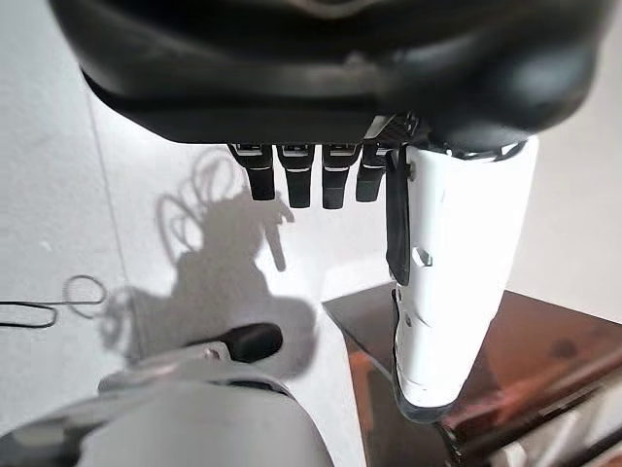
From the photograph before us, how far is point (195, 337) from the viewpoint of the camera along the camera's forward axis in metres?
0.551

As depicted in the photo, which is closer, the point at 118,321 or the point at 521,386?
the point at 521,386

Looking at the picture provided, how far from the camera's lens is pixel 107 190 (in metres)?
0.542

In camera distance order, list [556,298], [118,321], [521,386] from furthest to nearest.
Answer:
[556,298], [118,321], [521,386]

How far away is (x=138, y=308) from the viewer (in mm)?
534

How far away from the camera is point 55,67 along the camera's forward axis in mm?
548

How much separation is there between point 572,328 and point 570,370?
76mm

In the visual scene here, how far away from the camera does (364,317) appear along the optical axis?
0.488 metres

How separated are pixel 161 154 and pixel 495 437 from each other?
0.613 metres

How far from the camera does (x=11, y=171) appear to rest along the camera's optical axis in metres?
0.513

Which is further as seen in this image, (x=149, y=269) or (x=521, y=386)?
(x=149, y=269)

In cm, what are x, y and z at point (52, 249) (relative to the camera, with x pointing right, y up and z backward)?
(-44.3, -3.5, -51.4)

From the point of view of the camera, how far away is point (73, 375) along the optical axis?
0.503 m

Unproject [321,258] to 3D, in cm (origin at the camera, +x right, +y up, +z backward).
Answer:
(0.0, -5.9, -61.6)

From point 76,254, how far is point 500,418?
62.7 cm

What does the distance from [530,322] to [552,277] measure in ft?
1.615

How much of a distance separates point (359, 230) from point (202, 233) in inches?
11.88

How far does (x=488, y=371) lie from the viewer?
1.009ft

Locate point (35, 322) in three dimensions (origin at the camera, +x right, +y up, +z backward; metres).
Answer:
(-0.458, -0.151, -0.498)

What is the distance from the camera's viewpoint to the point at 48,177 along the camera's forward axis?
1.720 feet

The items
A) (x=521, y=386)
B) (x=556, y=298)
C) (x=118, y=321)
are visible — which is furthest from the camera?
(x=556, y=298)

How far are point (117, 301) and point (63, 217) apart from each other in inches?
6.53
